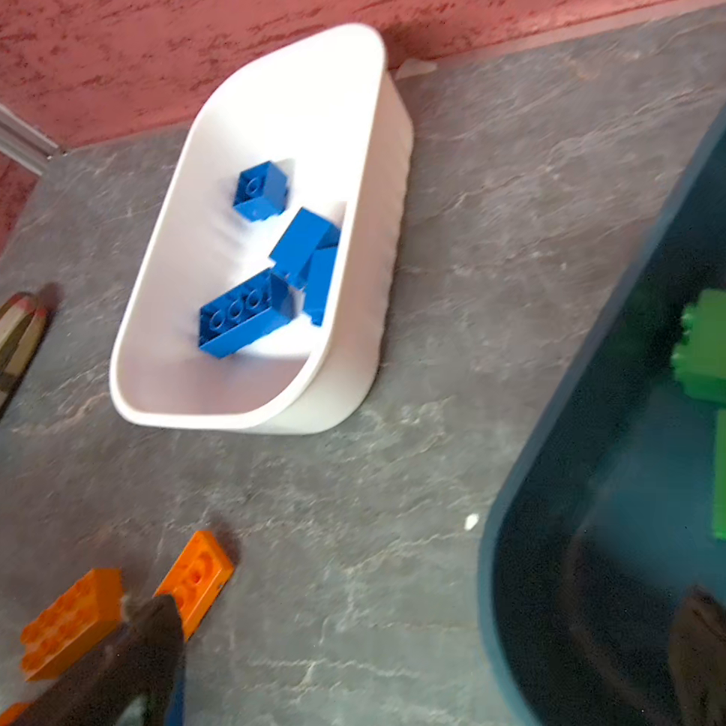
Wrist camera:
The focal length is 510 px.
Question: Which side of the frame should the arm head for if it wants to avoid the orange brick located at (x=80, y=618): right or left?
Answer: right

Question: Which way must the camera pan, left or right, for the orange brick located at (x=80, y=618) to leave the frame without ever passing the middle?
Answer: right

